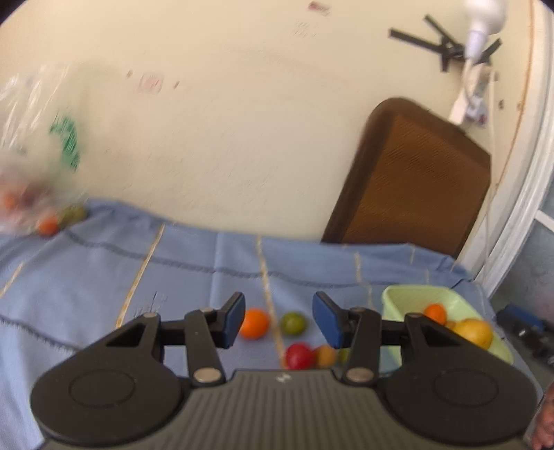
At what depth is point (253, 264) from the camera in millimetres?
352

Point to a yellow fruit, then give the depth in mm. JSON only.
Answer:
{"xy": [474, 332], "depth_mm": 239}

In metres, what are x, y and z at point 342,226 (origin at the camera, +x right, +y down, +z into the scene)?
(0.099, -0.018, 0.427)

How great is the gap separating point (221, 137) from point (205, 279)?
0.197m

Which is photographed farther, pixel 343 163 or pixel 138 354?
pixel 343 163

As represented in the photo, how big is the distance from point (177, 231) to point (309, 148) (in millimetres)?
236

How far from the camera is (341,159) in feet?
1.256

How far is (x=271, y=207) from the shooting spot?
409 mm

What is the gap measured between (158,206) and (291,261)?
0.227 meters

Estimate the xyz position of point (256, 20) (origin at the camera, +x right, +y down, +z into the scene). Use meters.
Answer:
(-0.036, -0.297, 0.257)

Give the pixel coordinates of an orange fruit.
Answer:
(435,313)

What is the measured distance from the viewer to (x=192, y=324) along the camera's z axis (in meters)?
0.088

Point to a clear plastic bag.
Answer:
[31,166]

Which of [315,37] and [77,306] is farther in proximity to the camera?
[315,37]

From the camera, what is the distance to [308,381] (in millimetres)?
57

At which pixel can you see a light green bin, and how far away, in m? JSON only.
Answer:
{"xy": [416, 298], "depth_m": 0.316}

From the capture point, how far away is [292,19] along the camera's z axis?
26.3cm

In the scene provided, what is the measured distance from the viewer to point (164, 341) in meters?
0.086

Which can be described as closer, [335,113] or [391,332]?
[391,332]

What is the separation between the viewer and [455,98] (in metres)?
0.347

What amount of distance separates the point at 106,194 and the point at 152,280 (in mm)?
196

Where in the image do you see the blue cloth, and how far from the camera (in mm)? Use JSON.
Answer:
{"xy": [104, 277], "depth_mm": 236}
